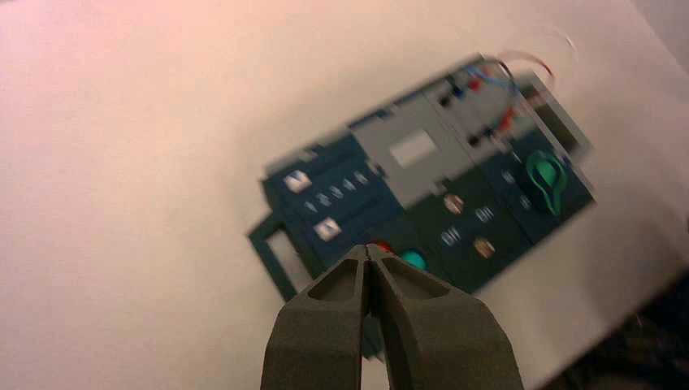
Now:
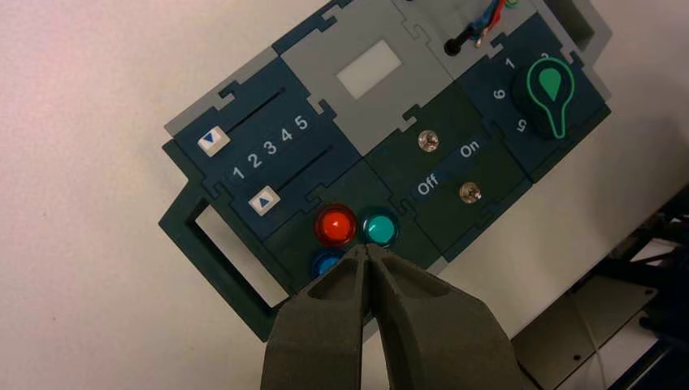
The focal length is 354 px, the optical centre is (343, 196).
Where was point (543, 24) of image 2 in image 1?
[541, 133]
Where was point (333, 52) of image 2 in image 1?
[389, 134]
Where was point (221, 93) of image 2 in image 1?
[308, 151]
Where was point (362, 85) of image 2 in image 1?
[408, 159]
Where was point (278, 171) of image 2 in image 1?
[341, 210]
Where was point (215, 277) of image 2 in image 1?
[283, 283]
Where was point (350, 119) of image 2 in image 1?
[397, 181]
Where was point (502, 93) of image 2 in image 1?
[511, 177]
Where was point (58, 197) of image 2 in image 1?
[160, 214]
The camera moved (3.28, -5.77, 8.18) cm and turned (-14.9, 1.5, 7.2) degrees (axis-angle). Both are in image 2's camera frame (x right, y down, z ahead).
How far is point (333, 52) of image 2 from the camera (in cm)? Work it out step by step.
Same point in image 1: (389, 134)
Lens distortion: small
With the camera's turn undone = (389, 134) rotated by (14.9, -1.5, -7.2) degrees = (368, 27)
Shift in x = 368 - 333 = 35 px
Pixels from centre = 368 - 343 = 25 px
Depth = (focal length * move right - pixels from centre * move ahead) / shift = (354 * 3.28 - 25 * 8.18) / 35 = (1161.12 - 204.5) / 35 = 956.62 / 35 = 27.3 cm
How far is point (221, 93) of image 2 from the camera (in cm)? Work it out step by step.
Same point in image 1: (308, 151)
Lens distortion: small
With the camera's turn undone = (308, 151) rotated by (14.9, -1.5, -7.2) degrees = (284, 58)
Shift in x = 284 - 221 = 63 px
Pixels from centre = 284 - 343 = -59 px
Depth = (focal length * move right - pixels from centre * move ahead) / shift = (354 * 3.28 - (-59) * 8.18) / 63 = (1161.12 - (-482.62)) / 63 = 1643.74 / 63 = 26.1 cm
